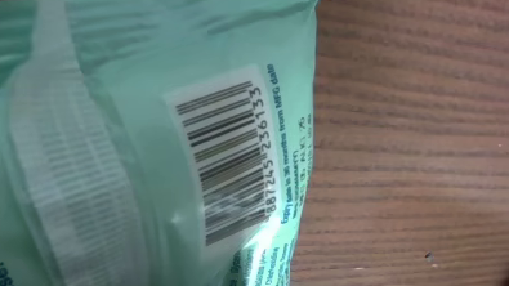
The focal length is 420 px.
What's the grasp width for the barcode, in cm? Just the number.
1.6
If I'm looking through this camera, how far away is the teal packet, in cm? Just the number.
6.8
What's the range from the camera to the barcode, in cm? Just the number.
7.4
